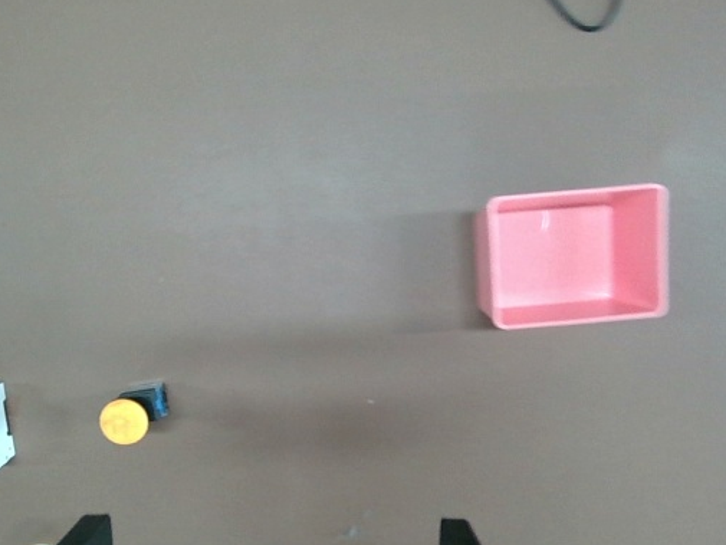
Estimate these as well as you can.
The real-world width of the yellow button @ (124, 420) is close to 4.1 centimeters.
